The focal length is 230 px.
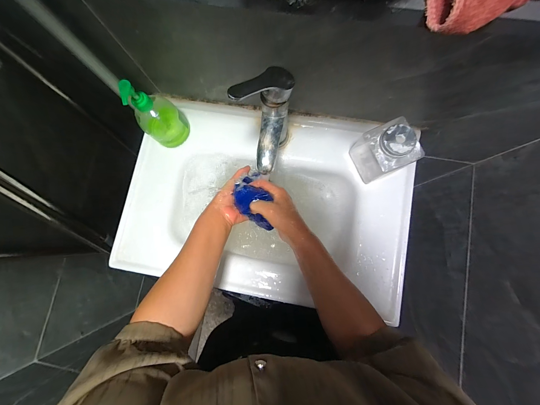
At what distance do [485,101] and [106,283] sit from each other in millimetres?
1105

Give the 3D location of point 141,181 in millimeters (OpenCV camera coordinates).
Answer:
(-293, -49, 521)

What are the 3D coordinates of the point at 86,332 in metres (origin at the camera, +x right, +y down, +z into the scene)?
(-0.590, 0.416, 0.733)

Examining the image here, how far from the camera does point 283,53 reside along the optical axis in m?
0.35

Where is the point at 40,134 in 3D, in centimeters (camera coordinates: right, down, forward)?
(-50.8, -15.0, 50.4)

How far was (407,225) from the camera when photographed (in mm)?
455

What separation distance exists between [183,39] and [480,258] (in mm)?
749

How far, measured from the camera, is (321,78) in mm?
386

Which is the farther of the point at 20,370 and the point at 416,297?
the point at 416,297

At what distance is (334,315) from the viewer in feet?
1.11

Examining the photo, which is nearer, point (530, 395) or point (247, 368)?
point (247, 368)

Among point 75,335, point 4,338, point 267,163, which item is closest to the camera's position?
point 267,163

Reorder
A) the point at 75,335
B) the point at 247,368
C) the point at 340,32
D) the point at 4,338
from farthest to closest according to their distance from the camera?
1. the point at 75,335
2. the point at 4,338
3. the point at 340,32
4. the point at 247,368

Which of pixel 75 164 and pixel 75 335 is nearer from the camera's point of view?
pixel 75 164

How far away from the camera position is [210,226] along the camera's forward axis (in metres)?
0.39

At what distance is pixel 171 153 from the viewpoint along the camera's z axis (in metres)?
0.53

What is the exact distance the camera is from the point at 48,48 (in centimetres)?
48.7

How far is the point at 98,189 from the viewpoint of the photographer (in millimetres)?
657

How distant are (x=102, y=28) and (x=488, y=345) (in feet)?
3.07

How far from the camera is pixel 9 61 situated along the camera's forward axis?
423mm

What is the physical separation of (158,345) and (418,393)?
0.29 metres

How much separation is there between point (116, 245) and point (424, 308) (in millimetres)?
843

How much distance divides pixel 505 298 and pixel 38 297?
1050mm
